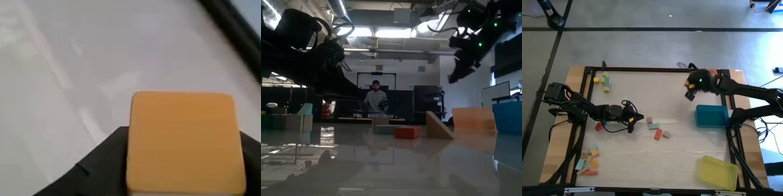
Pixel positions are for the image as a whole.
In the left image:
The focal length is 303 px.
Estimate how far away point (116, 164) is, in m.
0.076
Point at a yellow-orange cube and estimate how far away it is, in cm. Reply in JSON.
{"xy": [184, 151], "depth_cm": 8.0}
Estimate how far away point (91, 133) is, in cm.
25.8
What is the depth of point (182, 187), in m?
0.076
